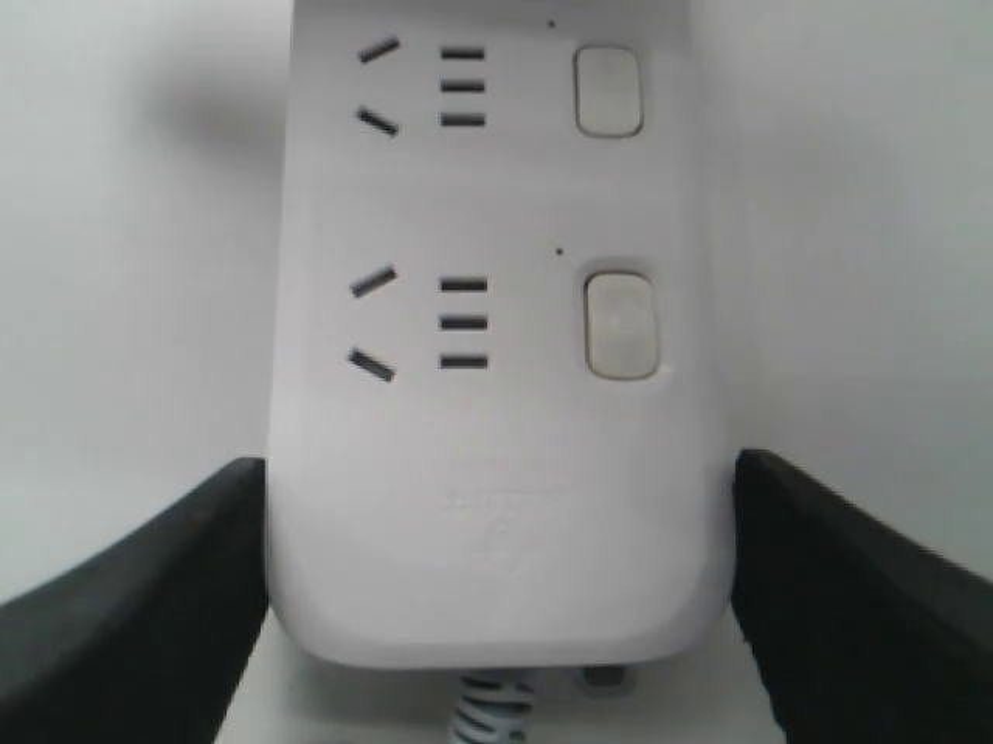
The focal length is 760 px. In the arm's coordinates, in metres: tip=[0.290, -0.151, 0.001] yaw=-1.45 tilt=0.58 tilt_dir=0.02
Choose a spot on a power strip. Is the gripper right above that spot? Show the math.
Power strip: pixel (497, 527)
Going straight down, the gripper lands at: (504, 541)
Gap right in the picture: about -0.003 m
Gap up in the picture: about 0.002 m
Picture right, in the arm's axes = (cos(yaw), sin(yaw)) = (cos(-1.45), sin(-1.45)) = (0.121, -0.993)
Picture up, in the arm's axes = (-sin(yaw), cos(yaw)) = (0.993, 0.121)
Move = gap right * picture right + gap up * picture up = -0.003 * (0.121, -0.993) + 0.002 * (0.993, 0.121) = (0.002, 0.003) m
New position = tip + move = (0.290, -0.151) + (0.002, 0.003) = (0.292, -0.148) m
Distance to move = sqrt(0.002^2 + 0.003^2) = 0.004 m
Lined up (within 0.02 m)? 0.004 < 0.02, so yes
